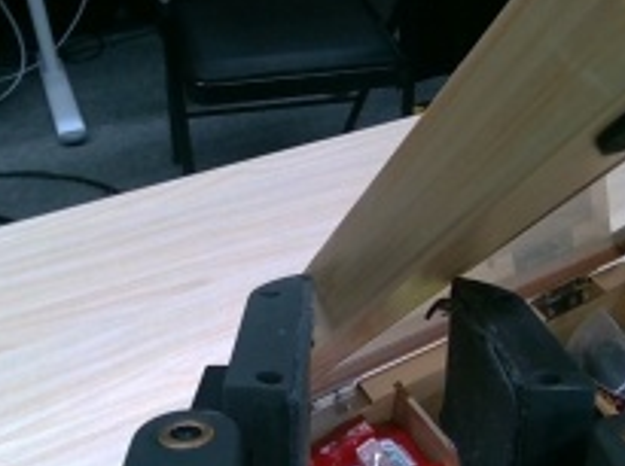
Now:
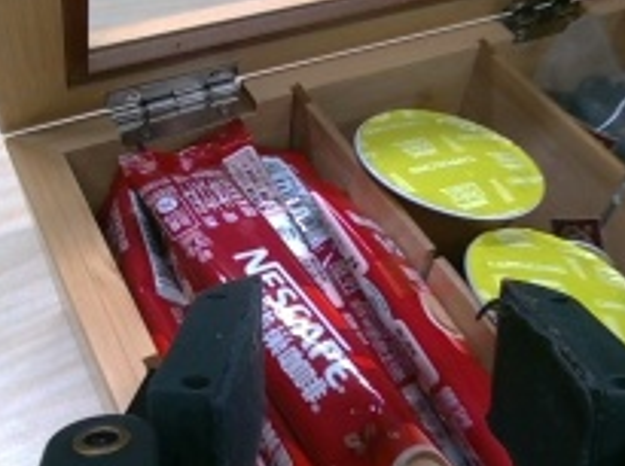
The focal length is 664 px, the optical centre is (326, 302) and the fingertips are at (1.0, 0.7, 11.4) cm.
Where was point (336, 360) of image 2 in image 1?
out of view
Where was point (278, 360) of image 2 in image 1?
out of view
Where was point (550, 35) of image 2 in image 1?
[572, 309]
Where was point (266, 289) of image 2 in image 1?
out of view
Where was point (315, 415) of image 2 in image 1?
out of view
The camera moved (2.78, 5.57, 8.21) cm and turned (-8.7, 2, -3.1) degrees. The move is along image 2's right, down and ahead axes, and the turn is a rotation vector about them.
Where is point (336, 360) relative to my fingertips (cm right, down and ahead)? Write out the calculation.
Same point in image 1: out of view, so can't triangulate
Depth ~ 13.1 cm
Right of the camera = (x - centre x) * depth / focal length = (336 - 326) * 13.1 / 664 = 0.2 cm
Down from the camera = (y - centre y) * depth / focal length = (360 - 302) * 13.1 / 664 = 1.1 cm
From the fingertips = (right, down, depth) - fingertips = (0.2, 1.1, 13.1) - (1.0, 0.7, 11.4) = (-0.8, 0.4, 1.7) cm
Between the fingers? no
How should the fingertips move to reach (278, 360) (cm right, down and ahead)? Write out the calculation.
Same point in image 1: out of view, so can't triangulate
Depth ~ 13.2 cm
Right of the camera = (x - centre x) * depth / focal length = (278 - 326) * 13.2 / 664 = -1.0 cm
Down from the camera = (y - centre y) * depth / focal length = (360 - 302) * 13.2 / 664 = 1.2 cm
From the fingertips = (right, down, depth) - fingertips = (-1.0, 1.2, 13.2) - (1.0, 0.7, 11.4) = (-2.0, 0.5, 1.8) cm
Between the fingers? no
